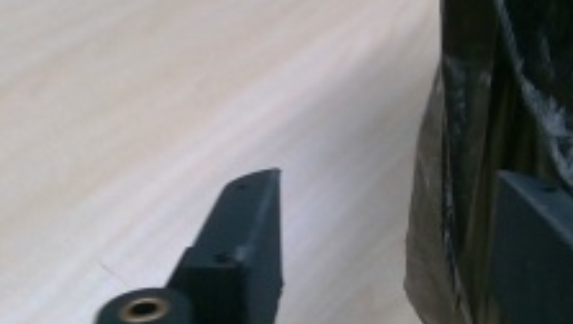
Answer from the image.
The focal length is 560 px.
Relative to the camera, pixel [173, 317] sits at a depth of 67 mm.
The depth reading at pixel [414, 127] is 348 mm.
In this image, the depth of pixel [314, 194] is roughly 304 mm.
